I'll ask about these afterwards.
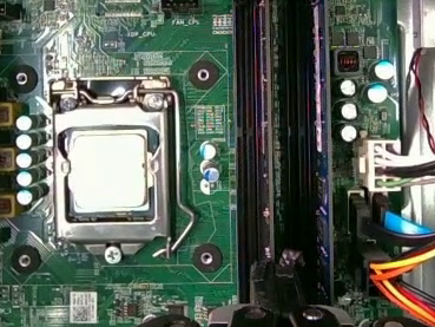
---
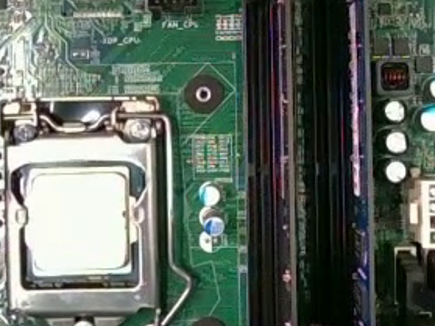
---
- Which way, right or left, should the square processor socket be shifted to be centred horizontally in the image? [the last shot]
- Right.
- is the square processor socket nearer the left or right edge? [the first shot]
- Left.
